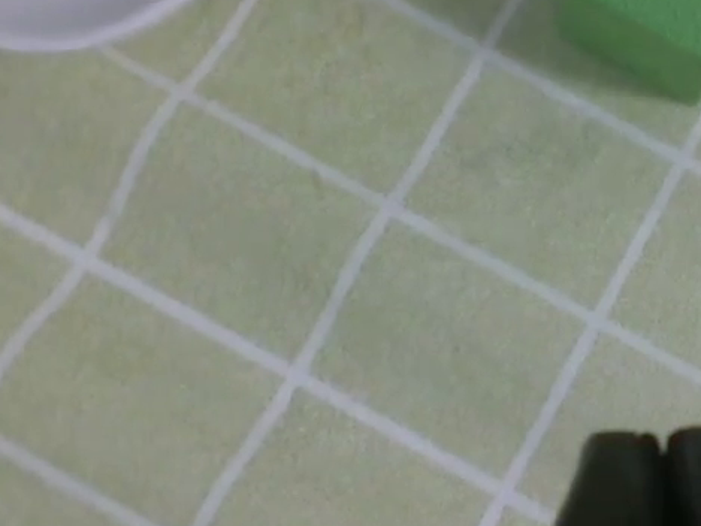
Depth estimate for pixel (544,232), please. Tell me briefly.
286 mm.

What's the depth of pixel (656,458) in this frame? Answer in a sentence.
Its depth is about 107 mm.

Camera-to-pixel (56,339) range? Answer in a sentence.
Pixel (56,339) sits about 294 mm away.

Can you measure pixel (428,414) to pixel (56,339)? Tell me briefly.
Just about 77 mm.

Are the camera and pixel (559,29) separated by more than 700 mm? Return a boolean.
False

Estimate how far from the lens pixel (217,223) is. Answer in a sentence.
It's roughly 294 mm from the lens.

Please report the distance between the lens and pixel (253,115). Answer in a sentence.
It's roughly 297 mm from the lens.

